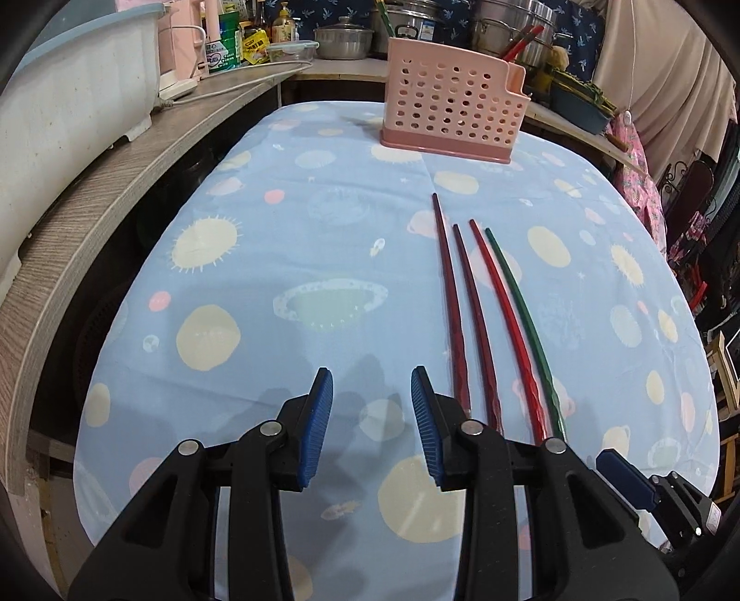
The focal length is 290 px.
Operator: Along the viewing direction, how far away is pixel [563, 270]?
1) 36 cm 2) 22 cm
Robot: 2
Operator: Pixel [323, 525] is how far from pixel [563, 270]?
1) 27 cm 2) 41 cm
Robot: 1
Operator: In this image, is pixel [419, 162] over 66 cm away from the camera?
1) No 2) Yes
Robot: 1
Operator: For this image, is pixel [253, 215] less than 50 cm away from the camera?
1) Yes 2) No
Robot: 1
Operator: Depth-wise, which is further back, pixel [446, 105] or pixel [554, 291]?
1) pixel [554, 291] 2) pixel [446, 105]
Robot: 2
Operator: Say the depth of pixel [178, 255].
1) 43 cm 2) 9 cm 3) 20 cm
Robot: 3
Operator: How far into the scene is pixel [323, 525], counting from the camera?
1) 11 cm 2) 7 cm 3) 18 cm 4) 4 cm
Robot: 1
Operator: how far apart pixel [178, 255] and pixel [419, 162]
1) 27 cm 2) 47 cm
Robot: 1
